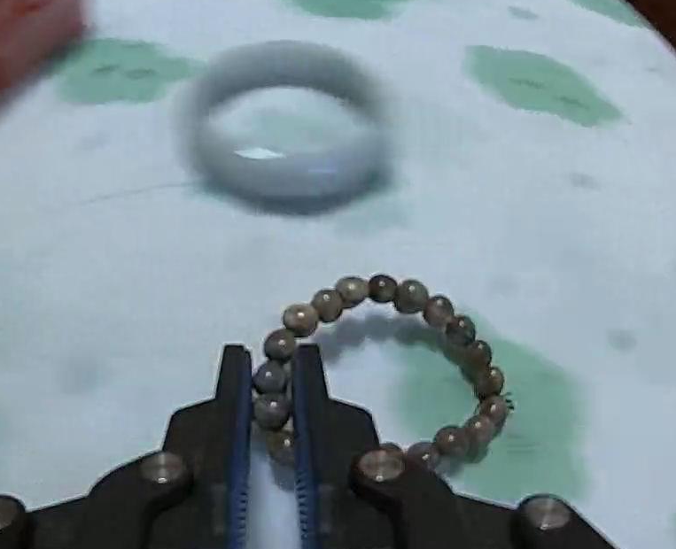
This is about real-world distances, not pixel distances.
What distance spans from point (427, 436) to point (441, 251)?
0.060 meters

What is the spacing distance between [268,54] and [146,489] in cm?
16.9

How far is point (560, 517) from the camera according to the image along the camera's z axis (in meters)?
0.073

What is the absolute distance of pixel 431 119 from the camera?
0.201m

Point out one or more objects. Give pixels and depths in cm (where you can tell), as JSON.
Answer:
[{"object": "grey-brown bead bracelet", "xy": [423, 365]}, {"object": "pale jade bangle", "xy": [285, 143]}, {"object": "round table", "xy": [591, 170], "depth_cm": 19.7}]

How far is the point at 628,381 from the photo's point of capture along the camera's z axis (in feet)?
0.490

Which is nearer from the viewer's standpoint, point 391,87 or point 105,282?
point 105,282

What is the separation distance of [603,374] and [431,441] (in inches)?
2.38

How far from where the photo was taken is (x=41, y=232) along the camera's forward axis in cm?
15.0

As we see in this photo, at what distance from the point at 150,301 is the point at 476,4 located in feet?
0.722

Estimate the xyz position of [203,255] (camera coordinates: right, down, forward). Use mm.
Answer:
(-39, -5, 156)

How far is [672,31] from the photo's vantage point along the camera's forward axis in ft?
3.854

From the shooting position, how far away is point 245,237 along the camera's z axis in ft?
0.530

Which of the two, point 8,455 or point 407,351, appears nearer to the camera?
point 8,455

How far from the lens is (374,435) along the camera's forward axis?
96 millimetres

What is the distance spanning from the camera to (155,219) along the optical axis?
0.524 ft

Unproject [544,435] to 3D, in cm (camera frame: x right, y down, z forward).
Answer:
(5.8, 4.5, 13.8)

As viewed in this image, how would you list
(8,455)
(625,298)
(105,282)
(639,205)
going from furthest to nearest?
(639,205) > (625,298) > (105,282) > (8,455)
